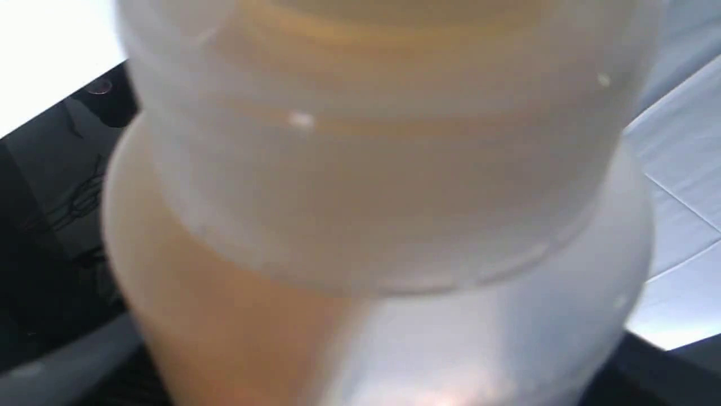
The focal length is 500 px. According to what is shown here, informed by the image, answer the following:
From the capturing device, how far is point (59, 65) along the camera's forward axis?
277 mm

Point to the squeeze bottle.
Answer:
(360,186)

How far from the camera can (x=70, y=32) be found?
0.266 m

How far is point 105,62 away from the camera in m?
0.295
